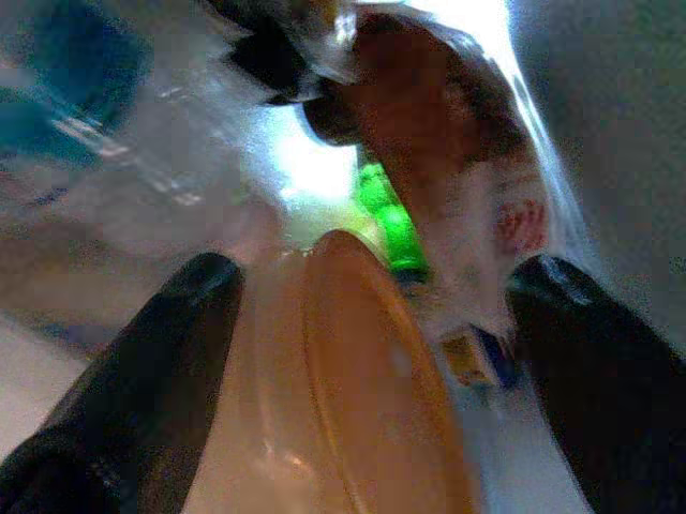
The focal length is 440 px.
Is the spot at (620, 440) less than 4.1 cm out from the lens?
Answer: No.
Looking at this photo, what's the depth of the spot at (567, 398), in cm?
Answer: 7.8 cm.
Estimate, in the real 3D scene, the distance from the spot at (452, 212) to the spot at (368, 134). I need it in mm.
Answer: 95 mm.
